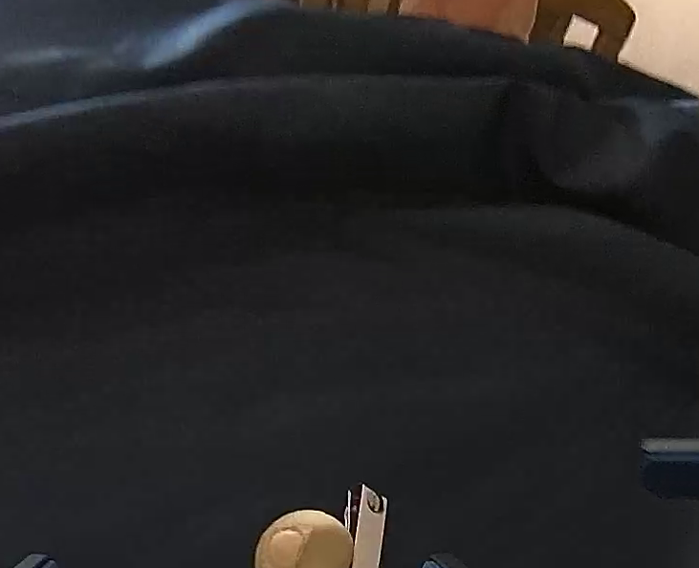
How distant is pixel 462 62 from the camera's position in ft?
1.273

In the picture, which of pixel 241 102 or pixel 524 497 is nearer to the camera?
pixel 524 497

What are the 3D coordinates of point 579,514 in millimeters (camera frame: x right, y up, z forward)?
(93, -87, 264)

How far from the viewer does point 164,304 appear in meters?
0.275

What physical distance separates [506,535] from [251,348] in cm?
11.9

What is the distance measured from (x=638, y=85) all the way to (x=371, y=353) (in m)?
0.267

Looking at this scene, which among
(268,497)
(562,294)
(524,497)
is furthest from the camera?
(562,294)

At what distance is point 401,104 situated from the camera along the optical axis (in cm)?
34.6

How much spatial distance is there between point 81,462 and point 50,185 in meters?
0.112

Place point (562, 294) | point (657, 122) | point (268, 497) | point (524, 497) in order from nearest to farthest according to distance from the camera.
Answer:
1. point (268, 497)
2. point (524, 497)
3. point (562, 294)
4. point (657, 122)

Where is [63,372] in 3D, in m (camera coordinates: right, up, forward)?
(-0.101, -0.030, 0.241)

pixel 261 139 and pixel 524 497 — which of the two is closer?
pixel 524 497

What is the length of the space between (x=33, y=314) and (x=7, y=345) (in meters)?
0.017

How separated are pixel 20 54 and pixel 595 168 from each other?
0.313 meters

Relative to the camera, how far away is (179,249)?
29.1cm

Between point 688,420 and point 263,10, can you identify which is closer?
point 688,420

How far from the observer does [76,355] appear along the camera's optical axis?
24.8cm

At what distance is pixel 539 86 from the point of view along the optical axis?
396 mm

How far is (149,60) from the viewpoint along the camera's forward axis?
33.3 centimetres

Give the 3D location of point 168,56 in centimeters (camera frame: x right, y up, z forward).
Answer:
(-8.5, 11.5, 33.7)

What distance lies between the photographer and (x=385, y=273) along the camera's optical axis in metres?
0.325

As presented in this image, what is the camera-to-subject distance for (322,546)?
0.661 feet

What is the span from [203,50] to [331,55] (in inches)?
2.62
